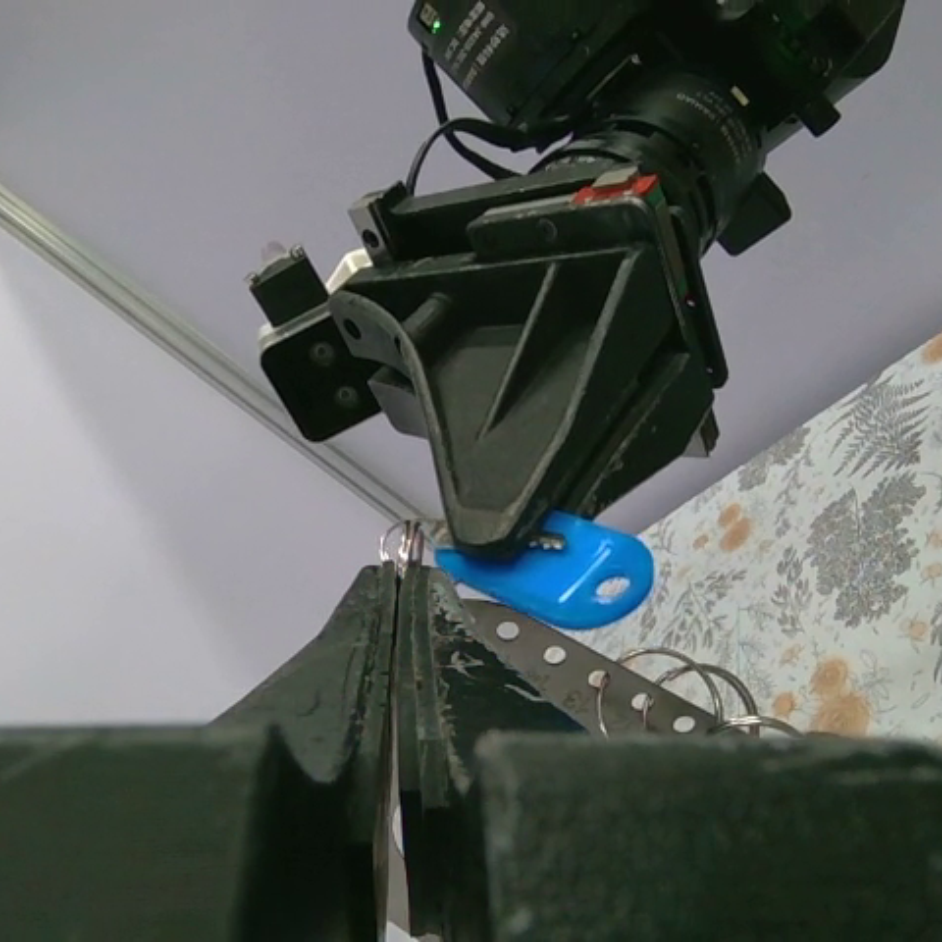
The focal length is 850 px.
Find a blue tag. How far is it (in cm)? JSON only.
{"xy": [575, 587], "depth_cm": 14.5}
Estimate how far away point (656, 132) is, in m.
0.240
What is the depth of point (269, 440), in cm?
106.8
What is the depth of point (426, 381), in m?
0.195
